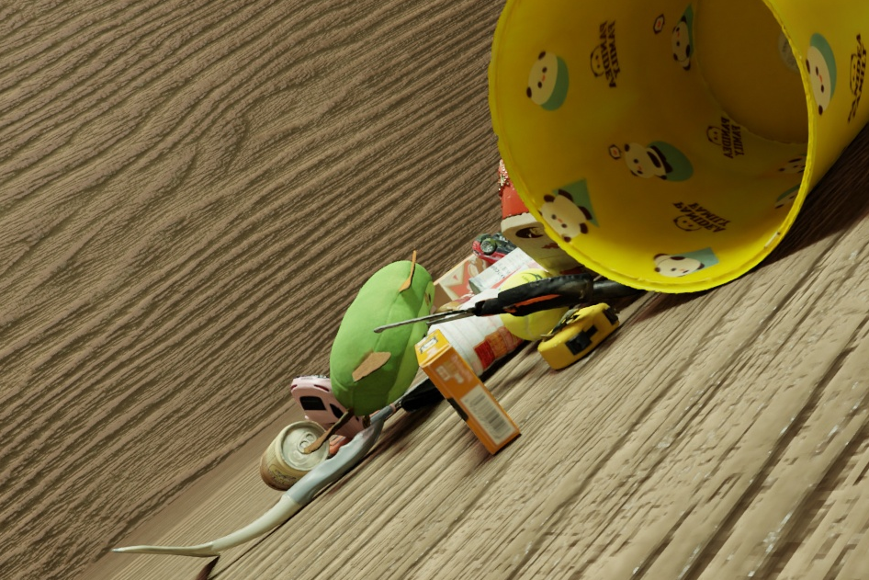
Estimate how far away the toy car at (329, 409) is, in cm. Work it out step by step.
Edges: (298, 377), (351, 438)
Actual span: about 9.0 cm
Span in pixels = sqrt((351 - 298)^2 + (438 - 377)^2) = 81 px
Focal length: about 840 px
Depth = focal length * actual span / span in pixels = 840 * 9.0 / 81 = 93.3 cm
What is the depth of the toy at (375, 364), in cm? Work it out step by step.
Edges: (415, 251), (302, 449)
Actual span: about 23.2 cm
Span in pixels = sqrt((415 - 302)^2 + (449 - 251)^2) = 228 px
Depth = focal length * actual span / span in pixels = 840 * 23.2 / 228 = 85.5 cm
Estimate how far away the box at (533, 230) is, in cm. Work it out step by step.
Edges: (499, 163), (578, 269)
Actual span: about 11.6 cm
Span in pixels = sqrt((578 - 499)^2 + (269 - 163)^2) = 132 px
Depth = focal length * actual span / span in pixels = 840 * 11.6 / 132 = 73.8 cm
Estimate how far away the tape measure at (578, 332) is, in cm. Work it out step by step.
Edges: (546, 362), (610, 306)
Actual span: about 6.4 cm
Span in pixels = sqrt((610 - 546)^2 + (362 - 306)^2) = 85 px
Depth = focal length * actual span / span in pixels = 840 * 6.4 / 85 = 63.2 cm
